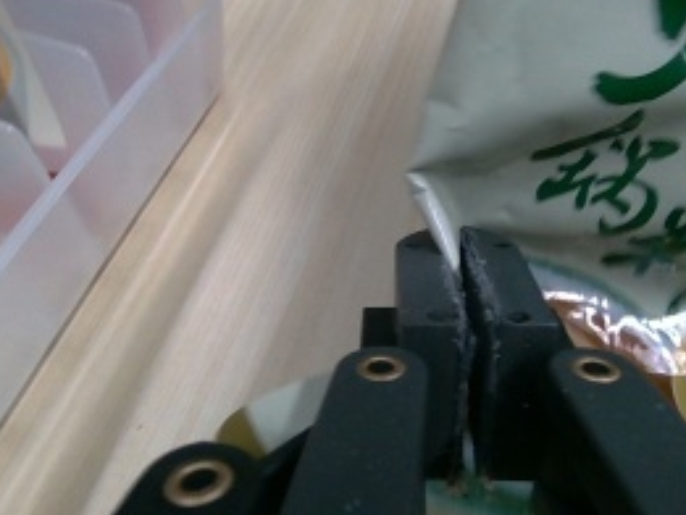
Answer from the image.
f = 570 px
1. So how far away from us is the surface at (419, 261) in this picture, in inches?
3.8 inches.
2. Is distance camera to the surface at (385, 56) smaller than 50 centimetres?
Yes.
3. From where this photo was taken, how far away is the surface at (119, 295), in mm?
187 millimetres.
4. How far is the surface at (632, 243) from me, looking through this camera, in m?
0.119 metres.
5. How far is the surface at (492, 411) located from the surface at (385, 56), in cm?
22.0 centimetres.
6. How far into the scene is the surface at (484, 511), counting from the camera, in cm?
8.8 centimetres.
